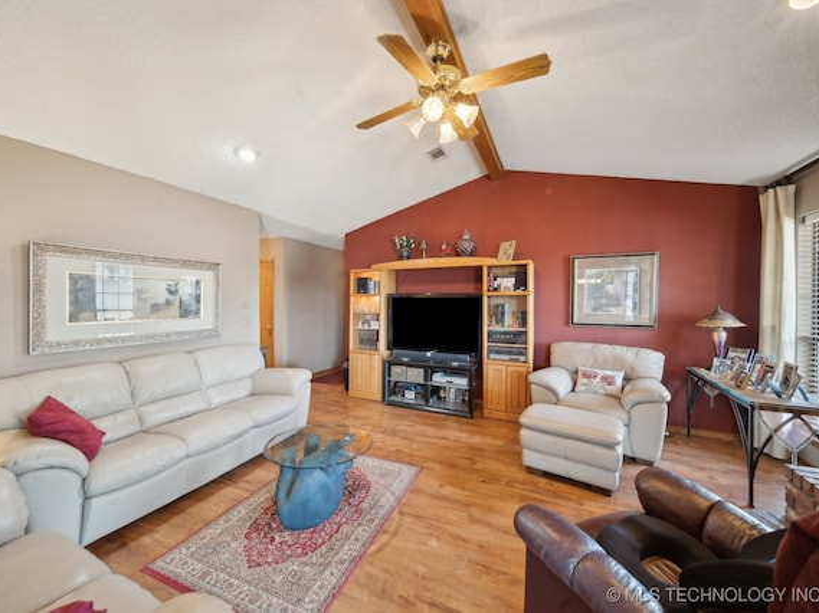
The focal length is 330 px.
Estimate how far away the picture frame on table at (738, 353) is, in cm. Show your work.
Edges: (726, 350), (755, 356)
Real size ≈ 26.8 cm
Size in pixels = √((755 - 726)² + (356 - 350)²) = 30 px
Depth = focal length × real size / size in pixels = 330 × 26.8 / 30 = 294.8 cm
